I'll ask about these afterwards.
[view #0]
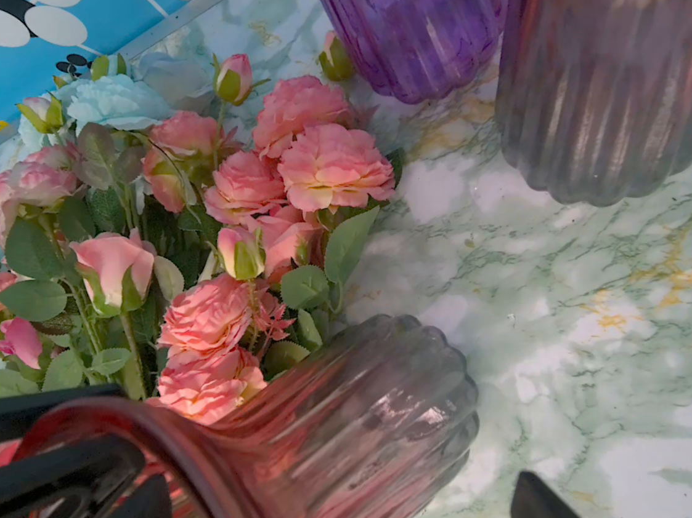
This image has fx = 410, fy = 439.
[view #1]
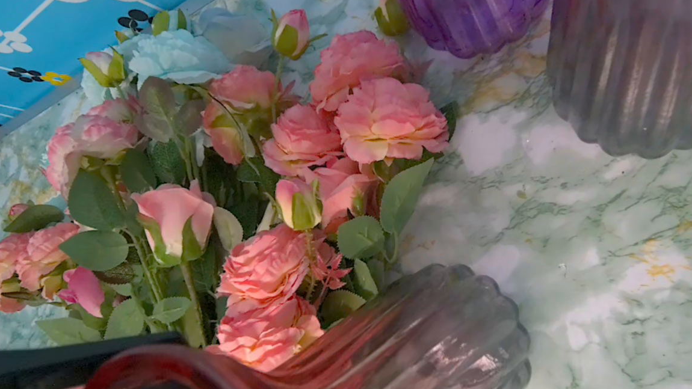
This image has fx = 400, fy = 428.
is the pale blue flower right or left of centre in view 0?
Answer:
left
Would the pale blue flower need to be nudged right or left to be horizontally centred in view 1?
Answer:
right
